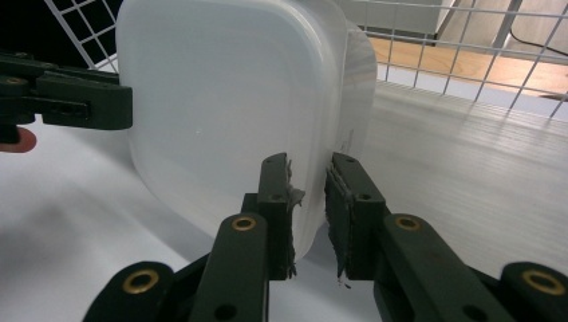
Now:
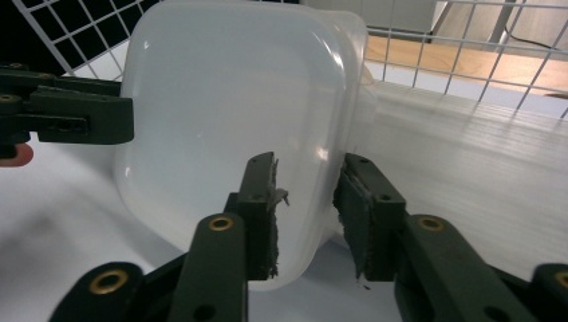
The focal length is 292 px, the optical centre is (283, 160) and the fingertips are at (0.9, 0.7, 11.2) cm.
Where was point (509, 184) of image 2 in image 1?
[500, 176]
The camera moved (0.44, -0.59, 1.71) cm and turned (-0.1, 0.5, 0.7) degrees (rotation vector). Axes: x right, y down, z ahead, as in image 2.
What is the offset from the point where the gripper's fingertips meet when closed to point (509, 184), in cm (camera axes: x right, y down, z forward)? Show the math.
Same point in image 1: (500, 176)
Lens distortion: small
With the camera's turn undone = (500, 176) rotated by (0.1, -0.5, -0.7) degrees = (496, 173)
Shift in x = 496 − 509 = -13 px
Pixels from centre = 496 − 283 = 213 px
Depth = (focal length × move right − pixels from centre × move ahead) / shift = (292 × 0.44 − 213 × 1.71) / (-13) = (128.48 − 364.23) / (-13) = -235.75 / (-13) = 18.1 cm
Right of the camera ≈ 14.2 cm
Down from the camera ≈ 1.5 cm
From the fingertips = (right, down, depth) − fingertips = (14.2, 1.5, 18.1) − (0.9, 0.7, 11.2) = (13.3, 0.8, 6.9) cm
Would the fingertips close on that exact spot? no
